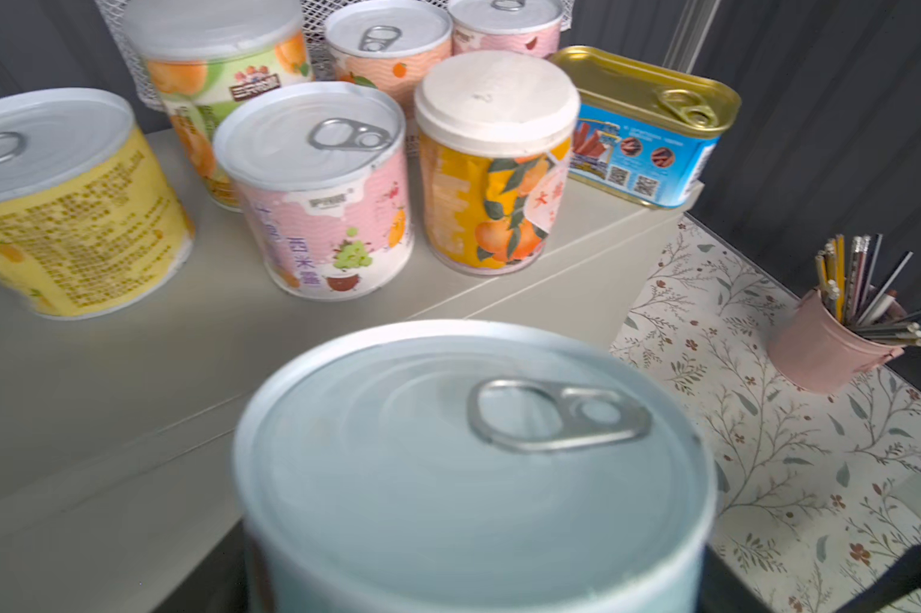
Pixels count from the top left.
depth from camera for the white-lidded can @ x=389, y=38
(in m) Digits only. 0.230
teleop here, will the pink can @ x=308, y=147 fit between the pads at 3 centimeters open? no
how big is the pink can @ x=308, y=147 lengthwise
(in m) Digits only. 0.094
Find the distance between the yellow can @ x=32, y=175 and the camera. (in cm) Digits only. 14.7
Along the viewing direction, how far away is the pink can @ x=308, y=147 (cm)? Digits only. 15.8
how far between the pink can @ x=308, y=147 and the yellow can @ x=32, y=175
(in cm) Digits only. 9.8
